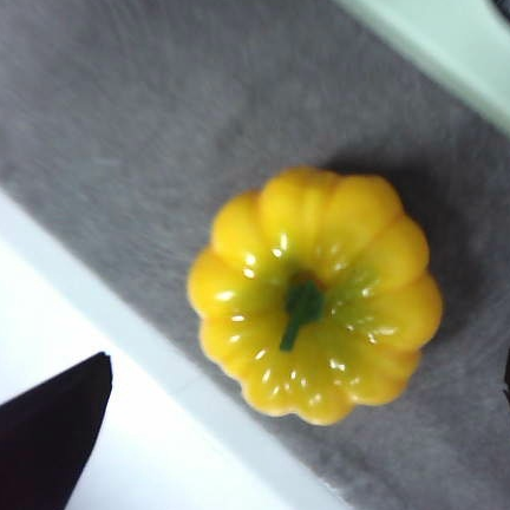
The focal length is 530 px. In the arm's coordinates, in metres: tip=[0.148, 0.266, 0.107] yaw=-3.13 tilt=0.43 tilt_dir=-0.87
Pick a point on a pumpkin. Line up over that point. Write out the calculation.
Pumpkin: at (313, 293)
Where the gripper would land: (350, 331)
Offset right in the image ≈ -0.012 m
Offset up in the image ≈ 0.011 m
Image right, in the arm's axes = (cos(yaw), sin(yaw)) = (cos(-3.13), sin(-3.13)) = (-1.000, -0.012)
Image up, in the arm's axes = (-sin(yaw), cos(yaw)) = (0.012, -1.000)
Move = offset right · image right + offset up · image up = -0.012 · (-1.000, -0.012) + 0.011 · (0.012, -1.000) = (0.012, -0.011) m
Target = tip + move = (0.148, 0.266) + (0.012, -0.011) = (0.160, 0.255) m
Length of the move = √(0.012² + (-0.011)²) = 0.016 m
Already lined up (within 0.02 m)? 0.016 < 0.02, so yes
